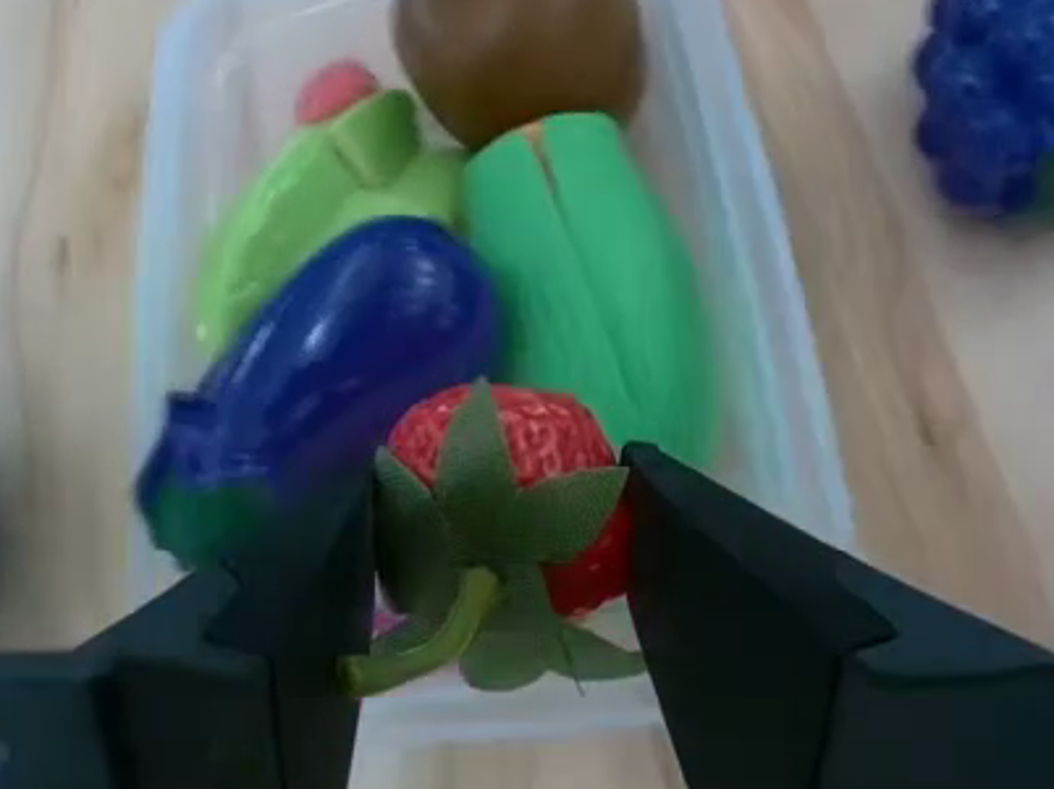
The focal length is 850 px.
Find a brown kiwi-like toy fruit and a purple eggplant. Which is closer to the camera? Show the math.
Brown kiwi-like toy fruit: at (520, 45), depth ≈ 16.4 cm
Purple eggplant: at (373, 331), depth ≈ 14.0 cm
Compare the depths: 14.0 < 16.4
Closer: purple eggplant
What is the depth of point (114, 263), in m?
0.252
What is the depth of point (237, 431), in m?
0.139
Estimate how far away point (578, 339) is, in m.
0.152
